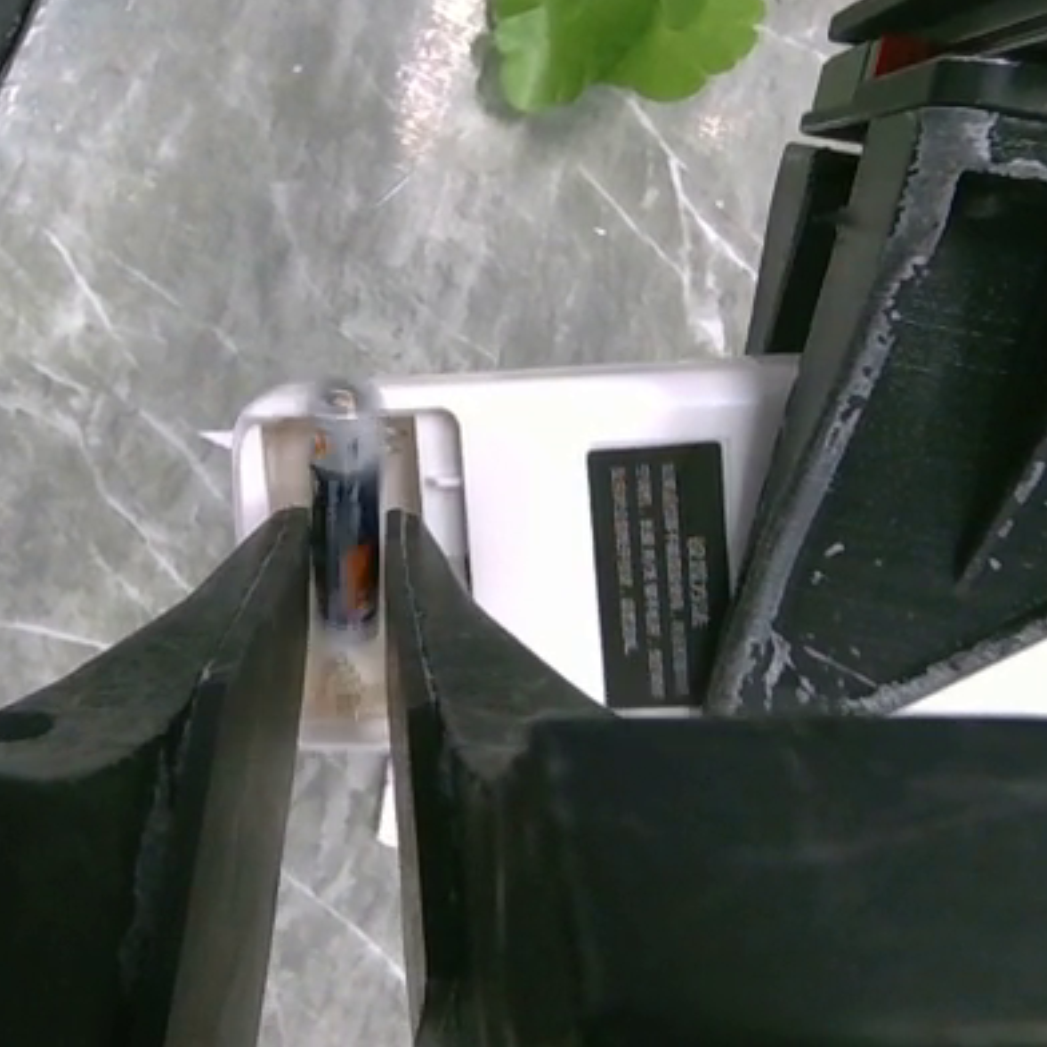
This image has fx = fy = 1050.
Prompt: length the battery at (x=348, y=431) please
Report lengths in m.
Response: 0.037 meters

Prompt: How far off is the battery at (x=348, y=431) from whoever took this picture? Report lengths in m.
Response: 0.141 meters

